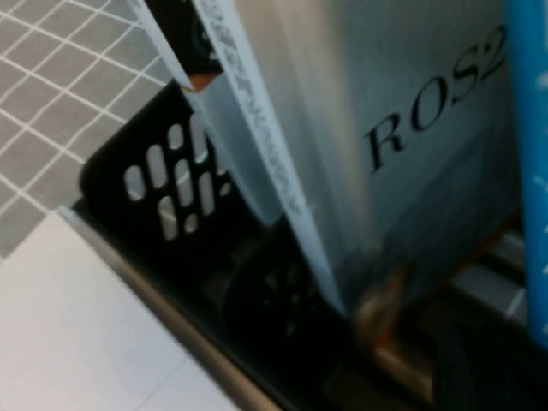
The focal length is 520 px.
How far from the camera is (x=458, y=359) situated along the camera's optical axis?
103 millimetres

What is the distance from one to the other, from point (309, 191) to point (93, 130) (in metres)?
0.27

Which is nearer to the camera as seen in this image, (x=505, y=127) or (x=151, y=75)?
(x=505, y=127)

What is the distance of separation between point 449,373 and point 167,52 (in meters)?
0.14

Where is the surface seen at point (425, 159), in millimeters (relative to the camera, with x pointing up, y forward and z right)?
(18, 165, 49)

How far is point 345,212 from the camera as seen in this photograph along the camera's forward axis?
15.4cm

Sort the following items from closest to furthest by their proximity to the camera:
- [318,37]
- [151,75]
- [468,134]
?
[318,37]
[468,134]
[151,75]

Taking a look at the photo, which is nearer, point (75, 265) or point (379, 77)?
point (379, 77)

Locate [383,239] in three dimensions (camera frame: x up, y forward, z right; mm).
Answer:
(-8, 178, 38)

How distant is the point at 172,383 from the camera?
18.9cm

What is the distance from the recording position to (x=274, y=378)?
15.3 centimetres

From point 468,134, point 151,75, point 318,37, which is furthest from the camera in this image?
point 151,75

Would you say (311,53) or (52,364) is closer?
(311,53)

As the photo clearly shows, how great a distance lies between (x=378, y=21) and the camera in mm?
117

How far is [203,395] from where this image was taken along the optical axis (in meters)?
0.18

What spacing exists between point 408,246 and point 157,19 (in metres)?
0.12

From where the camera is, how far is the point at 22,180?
13.84 inches

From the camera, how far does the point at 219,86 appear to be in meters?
0.19

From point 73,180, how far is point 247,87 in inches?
10.29

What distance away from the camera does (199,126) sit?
0.24 metres

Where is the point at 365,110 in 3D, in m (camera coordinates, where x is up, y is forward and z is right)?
(0.027, 0.131, 0.023)

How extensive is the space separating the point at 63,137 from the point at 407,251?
267mm

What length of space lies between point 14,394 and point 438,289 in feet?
0.60
